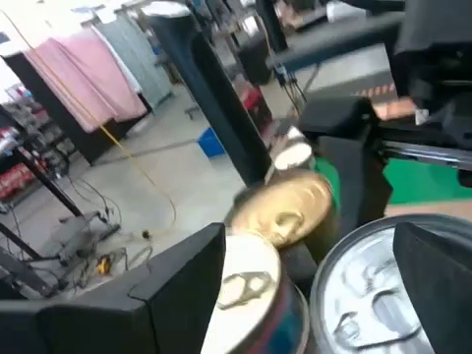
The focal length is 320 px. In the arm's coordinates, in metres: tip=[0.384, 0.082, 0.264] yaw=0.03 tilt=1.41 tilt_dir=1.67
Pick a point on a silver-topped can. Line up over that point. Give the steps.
Silver-topped can: at (363, 315)
Where the gripper would land: (339, 293)
Error right in the image ≈ 0.008 m
Error up in the image ≈ -0.011 m
Image right, in the arm's axes = (cos(yaw), sin(yaw)) = (cos(0.03), sin(0.03)) = (1.000, 0.030)
Image up, in the arm's axes = (-sin(yaw), cos(yaw)) = (-0.030, 1.000)
Move = error right × image right + error up × image up = 0.008 × (1.000, 0.030) + (-0.011) × (-0.030, 1.000) = (0.008, -0.011) m
Goal = tip + move = (0.384, 0.082) + (0.008, -0.011) = (0.392, 0.071) m
Distance to move = √(0.008² + (-0.011)²) = 0.014 m
Lined up before the move (within 0.02 m)? 0.014 < 0.02, so yes
